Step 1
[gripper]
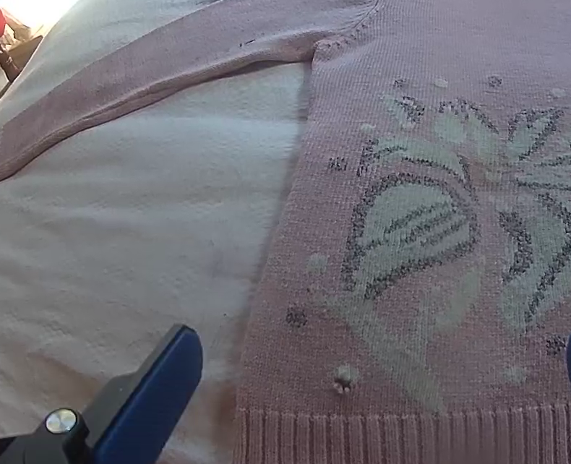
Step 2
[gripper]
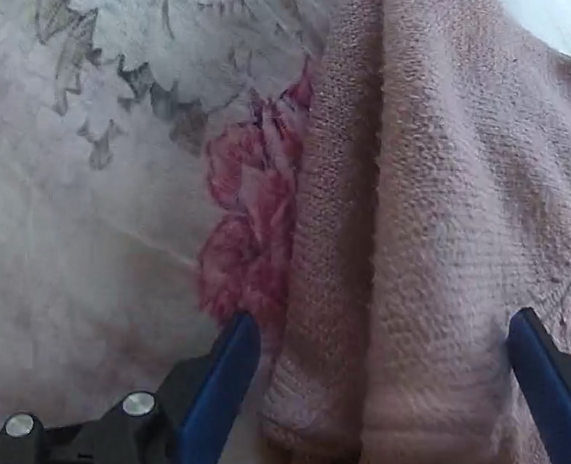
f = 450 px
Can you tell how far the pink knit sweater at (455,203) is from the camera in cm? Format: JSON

{"estimate_cm": 10.7}

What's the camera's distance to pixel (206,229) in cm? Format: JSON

{"estimate_cm": 12.7}

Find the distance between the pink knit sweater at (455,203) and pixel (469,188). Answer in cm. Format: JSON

{"estimate_cm": 0.8}

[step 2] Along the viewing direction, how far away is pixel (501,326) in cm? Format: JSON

{"estimate_cm": 10.6}

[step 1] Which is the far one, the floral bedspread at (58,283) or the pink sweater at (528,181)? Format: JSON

{"estimate": "floral bedspread"}

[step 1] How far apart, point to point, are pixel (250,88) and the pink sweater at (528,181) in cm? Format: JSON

{"estimate_cm": 24.4}

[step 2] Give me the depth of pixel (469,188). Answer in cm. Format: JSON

{"estimate_cm": 11.1}

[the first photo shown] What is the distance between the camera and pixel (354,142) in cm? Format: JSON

{"estimate_cm": 29.8}

